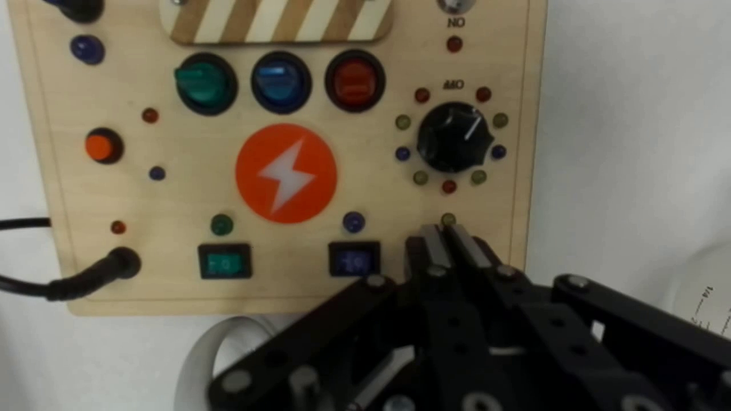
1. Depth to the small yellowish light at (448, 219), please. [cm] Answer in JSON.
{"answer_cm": 16.6}
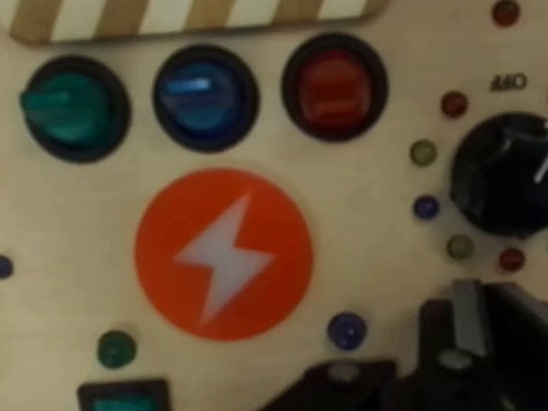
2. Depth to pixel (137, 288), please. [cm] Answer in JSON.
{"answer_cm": 17.3}
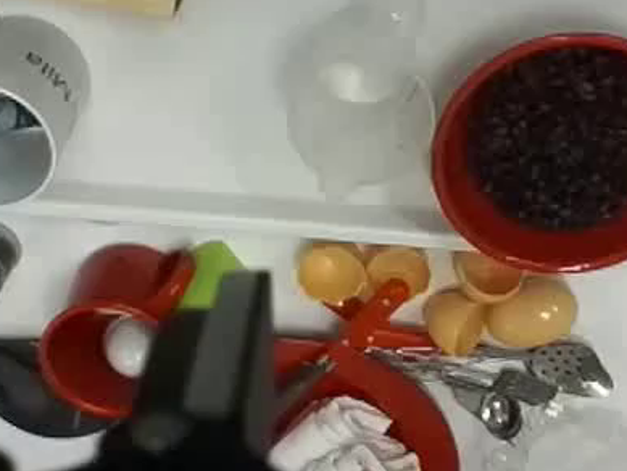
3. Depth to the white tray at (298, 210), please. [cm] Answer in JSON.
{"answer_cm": 76.7}
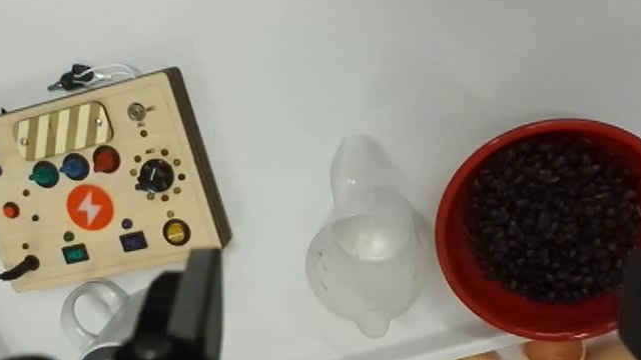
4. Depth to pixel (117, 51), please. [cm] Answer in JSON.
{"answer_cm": 56.9}
